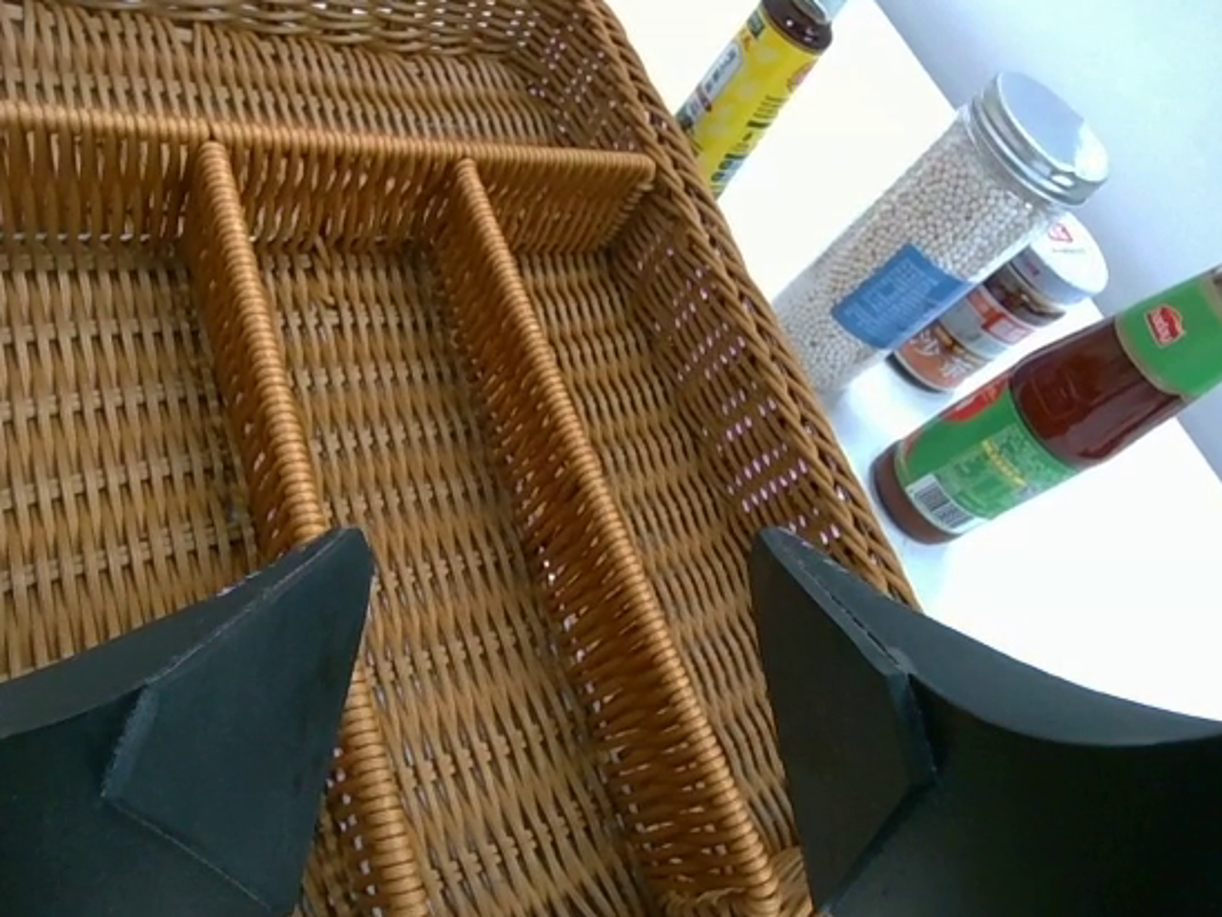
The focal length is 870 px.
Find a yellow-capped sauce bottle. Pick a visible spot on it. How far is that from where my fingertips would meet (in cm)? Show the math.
Where the fingertips would meet: pixel (555, 548), depth ~ 14.9 cm
Yellow-capped sauce bottle: pixel (741, 94), depth ~ 39.1 cm
Ahead = object depth - fingertip depth = 39.1 - 14.9 = 24.2 cm
Right of the fingertips ~ 7.6 cm
Down from the fingertips ~ -17.7 cm
Distance = sqrt(ahead**2 + right**2 + down**2) = sqrt(24.2**2 + 7.6**2 + (-17.7)**2) = 30.9 cm
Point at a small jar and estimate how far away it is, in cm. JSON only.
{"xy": [1017, 159], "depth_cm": 31.5}
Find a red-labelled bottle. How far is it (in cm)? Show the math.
Location: (1058, 416)
Edges: (1082, 330), (1139, 439)
Apparent size = sqrt((1139 - 1082)**2 + (439 - 330)**2) = 123 px
Physical size ~ 4.7 cm
Depth = focal length * physical size / apparent size = 870 * 4.7 / 123 = 33.2 cm
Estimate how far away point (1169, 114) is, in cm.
61.0
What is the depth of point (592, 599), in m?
0.267
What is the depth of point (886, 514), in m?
0.409
